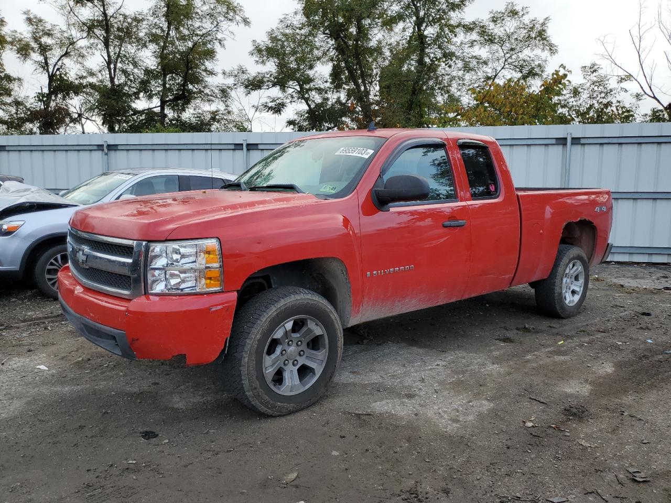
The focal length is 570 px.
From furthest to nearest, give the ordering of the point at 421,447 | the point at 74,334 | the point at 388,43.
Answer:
the point at 388,43, the point at 74,334, the point at 421,447

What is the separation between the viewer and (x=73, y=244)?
13.2ft

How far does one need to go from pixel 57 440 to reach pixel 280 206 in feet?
6.56

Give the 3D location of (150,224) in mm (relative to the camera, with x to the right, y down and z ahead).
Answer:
(-1083, -158, 3326)

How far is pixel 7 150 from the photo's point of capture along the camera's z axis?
41.9 ft

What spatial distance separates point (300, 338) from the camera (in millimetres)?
3850

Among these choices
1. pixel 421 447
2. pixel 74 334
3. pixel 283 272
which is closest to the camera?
pixel 421 447

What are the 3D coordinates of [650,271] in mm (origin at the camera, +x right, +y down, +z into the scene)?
(5528, 354, 9992)

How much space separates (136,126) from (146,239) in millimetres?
29782

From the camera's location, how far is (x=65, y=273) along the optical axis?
168 inches

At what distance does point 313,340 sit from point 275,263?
709mm

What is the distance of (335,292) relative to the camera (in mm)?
4156

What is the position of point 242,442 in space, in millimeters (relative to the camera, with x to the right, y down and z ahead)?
(-567, 1165, 3469)

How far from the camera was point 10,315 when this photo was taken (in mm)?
6469

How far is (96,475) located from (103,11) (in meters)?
33.8

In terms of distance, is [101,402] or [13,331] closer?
[101,402]

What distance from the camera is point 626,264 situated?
10766 mm

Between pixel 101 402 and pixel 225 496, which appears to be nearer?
pixel 225 496

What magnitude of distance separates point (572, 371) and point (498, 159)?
6.77ft

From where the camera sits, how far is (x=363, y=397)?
4148 millimetres

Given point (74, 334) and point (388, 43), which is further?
point (388, 43)

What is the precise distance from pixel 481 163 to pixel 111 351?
3.61 metres

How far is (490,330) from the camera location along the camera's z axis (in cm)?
601
